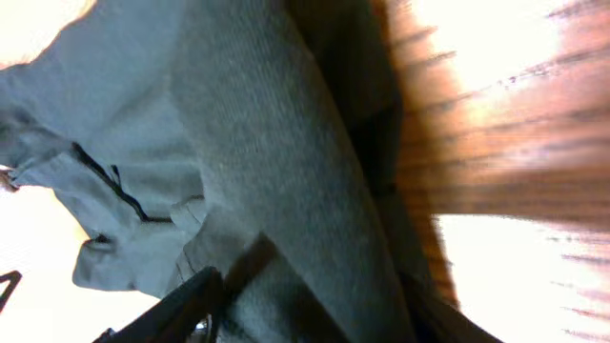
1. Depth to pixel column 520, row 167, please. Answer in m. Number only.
0.080
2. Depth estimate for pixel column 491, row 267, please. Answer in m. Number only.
0.098
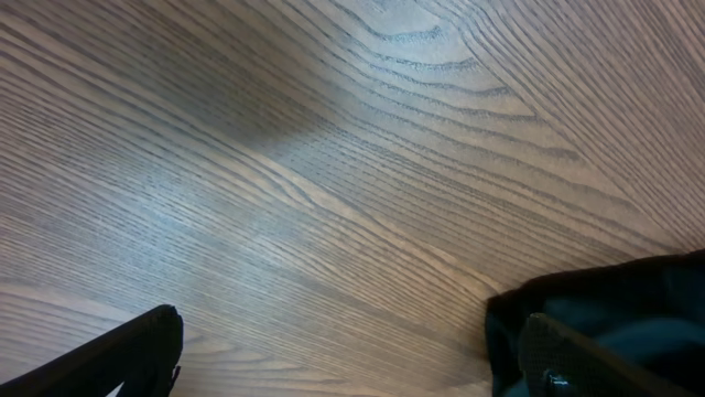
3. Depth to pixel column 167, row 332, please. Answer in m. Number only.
0.089
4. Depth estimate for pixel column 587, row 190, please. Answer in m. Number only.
0.281
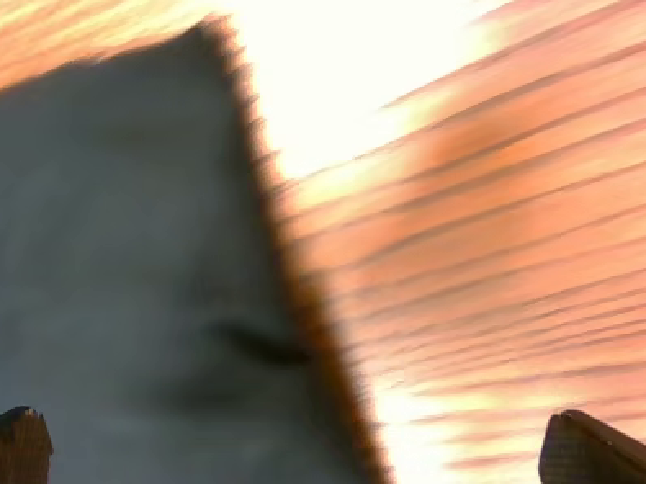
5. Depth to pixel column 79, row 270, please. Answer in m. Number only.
0.184
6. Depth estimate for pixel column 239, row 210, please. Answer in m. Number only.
0.170
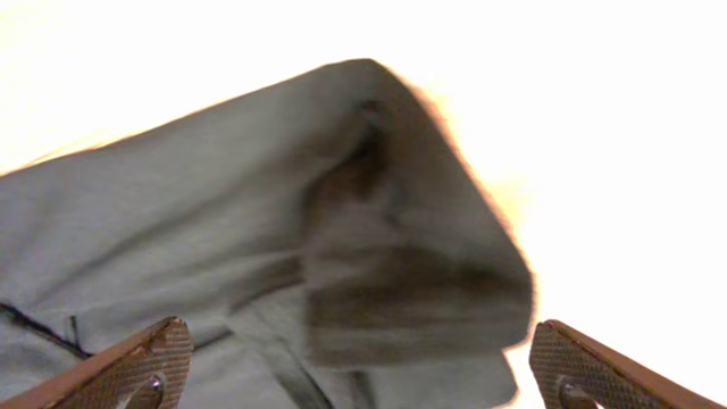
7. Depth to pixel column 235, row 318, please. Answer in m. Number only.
0.238
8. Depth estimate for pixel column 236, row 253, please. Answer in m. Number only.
0.224
